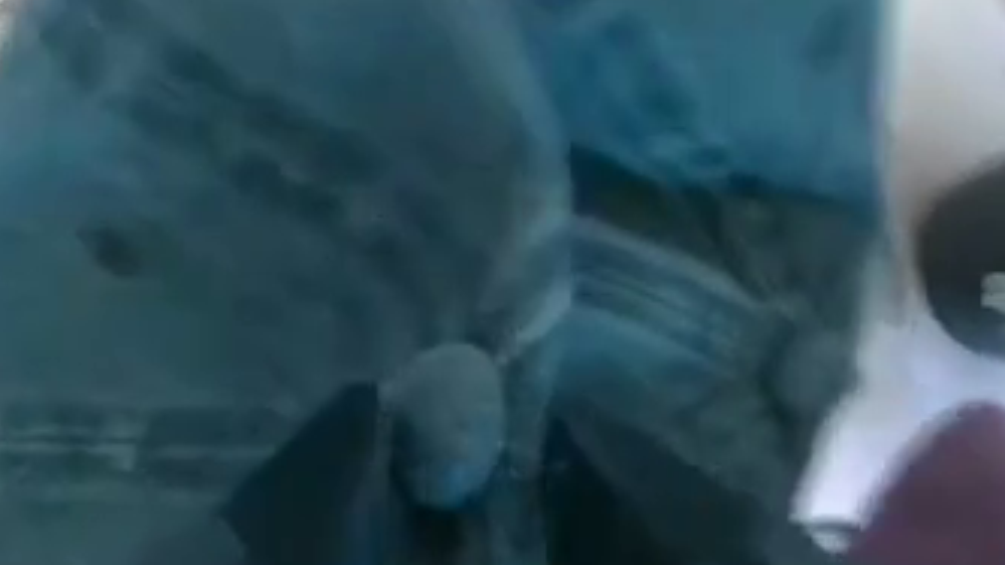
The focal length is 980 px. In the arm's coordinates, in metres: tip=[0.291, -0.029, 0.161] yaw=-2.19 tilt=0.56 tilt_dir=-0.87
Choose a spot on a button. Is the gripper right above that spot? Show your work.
Button: pixel (445, 421)
Going straight down, the gripper lands at: (474, 450)
Gap right in the picture ≈ -0.006 m
Gap up in the picture ≈ 0.003 m
Picture right, in the arm's axes = (cos(yaw), sin(yaw)) = (cos(-2.19), sin(-2.19)) = (-0.580, -0.814)
Picture up, in the arm's axes = (-sin(yaw), cos(yaw)) = (0.814, -0.580)
Move = gap right × picture right + gap up × picture up = -0.006 × (-0.580, -0.814) + 0.003 × (0.814, -0.580) = (0.006, 0.003) m
Target = tip + move = (0.291, -0.029) + (0.006, 0.003) = (0.297, -0.026) m
Distance to move = √(0.006² + 0.003²) = 0.007 m
Lined up (within 0.02 m)? 0.007 < 0.02, so yes
